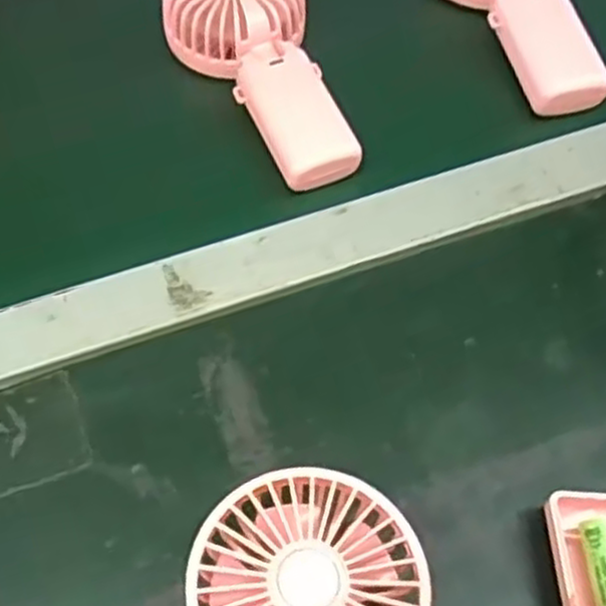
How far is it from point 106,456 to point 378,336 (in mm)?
141

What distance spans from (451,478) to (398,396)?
44mm

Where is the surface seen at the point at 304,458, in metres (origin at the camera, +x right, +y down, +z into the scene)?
(0.001, 0.071, 0.351)

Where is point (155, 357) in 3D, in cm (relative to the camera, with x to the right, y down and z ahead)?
(-7.2, 2.7, 37.1)

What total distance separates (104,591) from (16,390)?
109mm

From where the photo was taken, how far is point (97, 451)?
13.65 inches

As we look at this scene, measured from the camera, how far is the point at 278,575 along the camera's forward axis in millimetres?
281

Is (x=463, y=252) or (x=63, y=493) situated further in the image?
(x=463, y=252)

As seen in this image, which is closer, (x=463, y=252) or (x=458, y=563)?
(x=458, y=563)

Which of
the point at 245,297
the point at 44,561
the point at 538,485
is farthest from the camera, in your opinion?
the point at 245,297

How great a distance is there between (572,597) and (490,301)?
0.148 meters

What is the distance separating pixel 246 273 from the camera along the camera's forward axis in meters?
0.402

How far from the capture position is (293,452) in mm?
352

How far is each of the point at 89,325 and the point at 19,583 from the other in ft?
0.428

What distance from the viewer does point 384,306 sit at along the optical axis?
0.391m

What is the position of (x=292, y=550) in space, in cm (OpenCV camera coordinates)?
(-0.4, 9.2, 28.6)

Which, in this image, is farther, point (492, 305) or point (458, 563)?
point (492, 305)

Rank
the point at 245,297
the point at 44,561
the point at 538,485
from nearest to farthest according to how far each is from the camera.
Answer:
the point at 44,561
the point at 538,485
the point at 245,297

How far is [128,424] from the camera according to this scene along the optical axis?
354 millimetres

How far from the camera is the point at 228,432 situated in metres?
0.356

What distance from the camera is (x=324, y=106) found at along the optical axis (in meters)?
0.451

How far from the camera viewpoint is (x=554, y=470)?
0.354 metres

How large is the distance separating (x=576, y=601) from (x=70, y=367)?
0.794 feet
